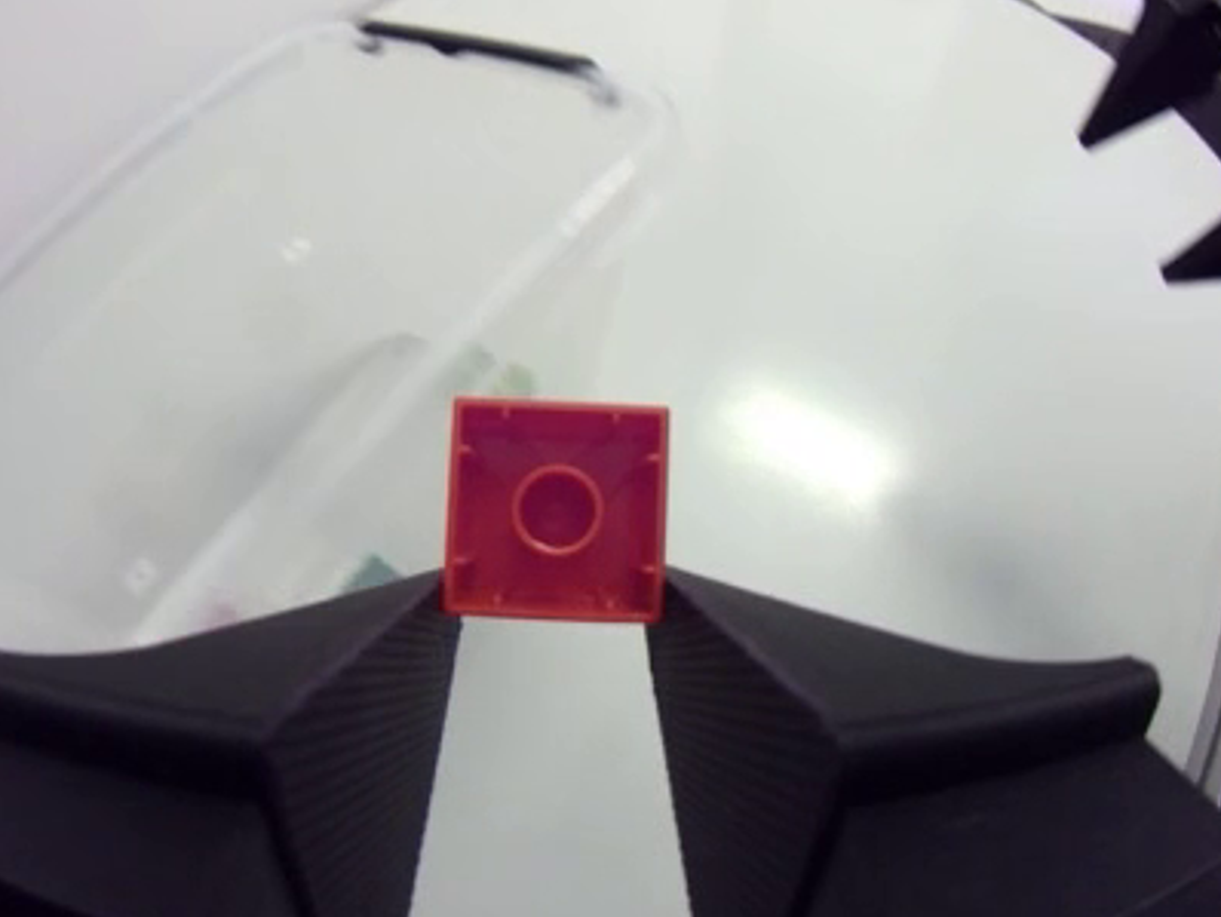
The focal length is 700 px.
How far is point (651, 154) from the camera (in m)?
0.18
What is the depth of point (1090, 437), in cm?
30.3
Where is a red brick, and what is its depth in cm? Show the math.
Location: (556, 513)
Endpoints: (449, 505), (663, 517)
Size in the image = √((663 - 449)² + (517 - 505)²) = 214 px
True size ≈ 3.2 cm
Depth = focal length × true size / size in the image = 700 × 3.2 / 214 = 10.5 cm
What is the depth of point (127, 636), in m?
0.29
